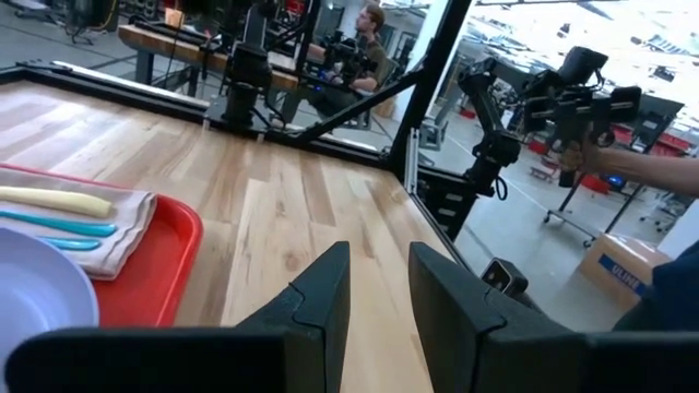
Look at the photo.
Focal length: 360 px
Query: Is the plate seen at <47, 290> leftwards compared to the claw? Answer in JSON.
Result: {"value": true}
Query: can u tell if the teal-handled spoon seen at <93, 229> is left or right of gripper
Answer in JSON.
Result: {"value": "left"}
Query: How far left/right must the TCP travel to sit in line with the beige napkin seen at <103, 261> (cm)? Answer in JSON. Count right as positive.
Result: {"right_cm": -21.8}
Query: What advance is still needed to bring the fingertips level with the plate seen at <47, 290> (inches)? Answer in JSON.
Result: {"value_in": 4.4}
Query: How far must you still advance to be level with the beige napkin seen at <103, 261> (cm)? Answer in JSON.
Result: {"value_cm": 15.9}
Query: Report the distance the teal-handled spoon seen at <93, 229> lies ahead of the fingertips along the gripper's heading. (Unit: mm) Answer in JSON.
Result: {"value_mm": 204}
